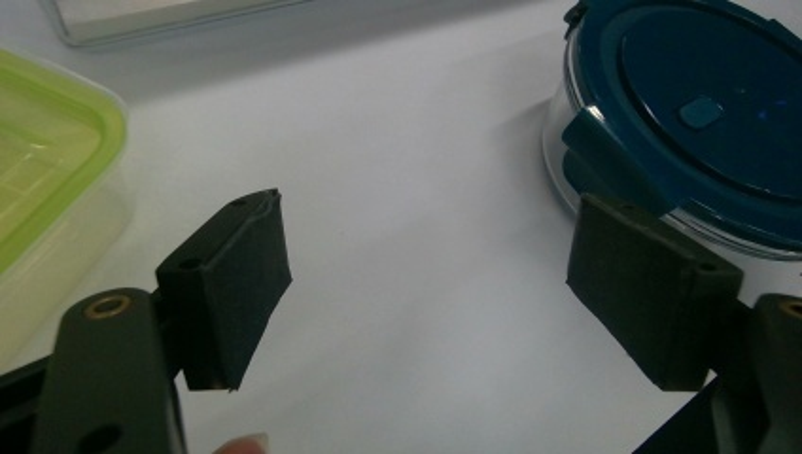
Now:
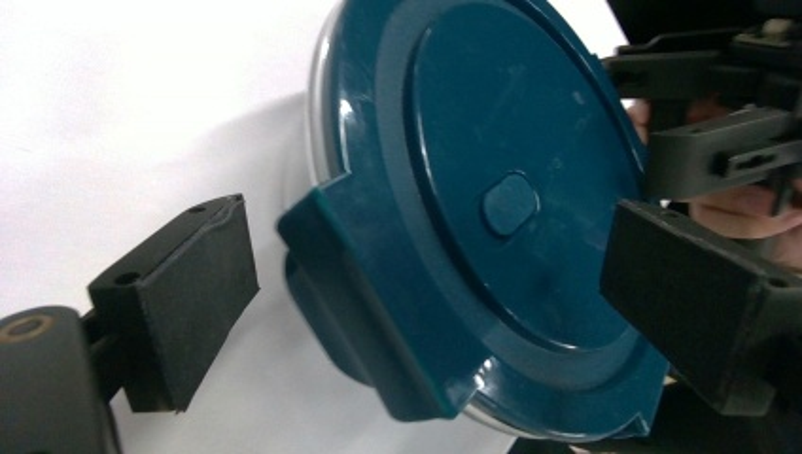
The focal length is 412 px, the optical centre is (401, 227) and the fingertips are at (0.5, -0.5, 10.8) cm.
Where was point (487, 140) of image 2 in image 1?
[678, 81]
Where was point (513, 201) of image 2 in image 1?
[702, 111]
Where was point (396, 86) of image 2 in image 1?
[612, 65]
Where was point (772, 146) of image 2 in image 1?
out of view
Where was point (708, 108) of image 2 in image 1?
out of view
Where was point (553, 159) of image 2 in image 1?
[735, 88]
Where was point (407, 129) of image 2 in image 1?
[623, 83]
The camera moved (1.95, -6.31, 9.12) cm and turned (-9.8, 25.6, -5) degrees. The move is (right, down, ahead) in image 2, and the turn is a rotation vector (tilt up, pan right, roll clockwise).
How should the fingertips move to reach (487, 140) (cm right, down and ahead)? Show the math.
Match in image 1: (678, 81)
Lens distortion: small
Corrected for the turn = (678, 81) rotated by (9.8, -25.6, 5) degrees = (483, 45)
Parallax in y = 45 - 140 = -95 px
Pixels from centre = 45 - 227 = -182 px
Depth = (focal length * move down - pixels from centre * move ahead) / parallax = (412 * (-6.31) - (-182) * 9.12) / (-95) = (-2599.72 - (-1659.84)) / (-95) = -939.88 / (-95) = 9.9 cm
Right of the camera = (x - centre x) * depth / focal length = (487 - 401) * 9.9 / 412 = 2.1 cm
Down from the camera = (y - centre y) * depth / focal length = (140 - 227) * 9.9 / 412 = -2.1 cm
Offset = (right, down, depth) - fingertips = (2.1, -2.1, 9.9) - (0.5, -0.5, 10.8) = (1.6, -1.6, -0.9) cm
Between the fingers? no
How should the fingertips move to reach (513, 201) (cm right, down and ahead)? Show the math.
Match in image 1: (702, 111)
Lens distortion: small
Corrected for the turn = (702, 111) rotated by (9.8, -25.6, 5) degrees = (496, 76)
Parallax in y = 76 - 201 = -125 px
Pixels from centre = 76 - 227 = -151 px
Depth = (focal length * move down - pixels from centre * move ahead) / parallax = (412 * (-6.31) - (-151) * 9.12) / (-125) = (-2599.72 - (-1377.12)) / (-125) = -1222.6 / (-125) = 9.8 cm
Right of the camera = (x - centre x) * depth / focal length = (513 - 401) * 9.8 / 412 = 2.7 cm
Down from the camera = (y - centre y) * depth / focal length = (201 - 227) * 9.8 / 412 = -0.6 cm
Offset = (right, down, depth) - fingertips = (2.7, -0.6, 9.8) - (0.5, -0.5, 10.8) = (2.2, -0.1, -1.0) cm
Between the fingers? maybe
